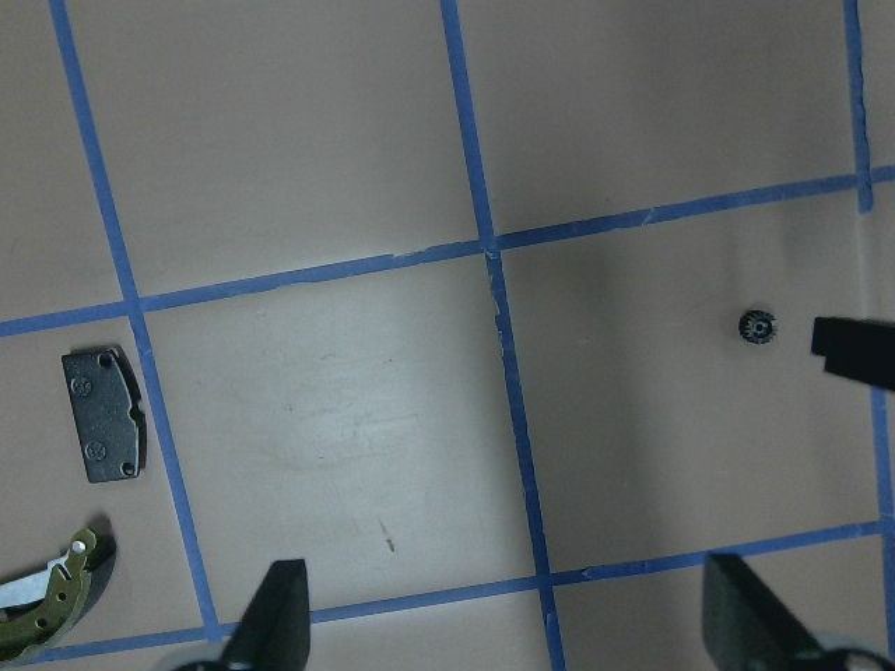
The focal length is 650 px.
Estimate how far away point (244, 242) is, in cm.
42.5
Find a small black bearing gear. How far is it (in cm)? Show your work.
Position in the image: (757, 325)
Edge pixels: (739, 327), (775, 327)
Apparent size = 775 - 739 = 36 px
True size ≈ 2.3 cm
Depth = focal length * true size / apparent size = 650 * 2.3 / 36 = 41.5 cm
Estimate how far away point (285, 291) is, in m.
0.430
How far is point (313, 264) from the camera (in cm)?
42.7
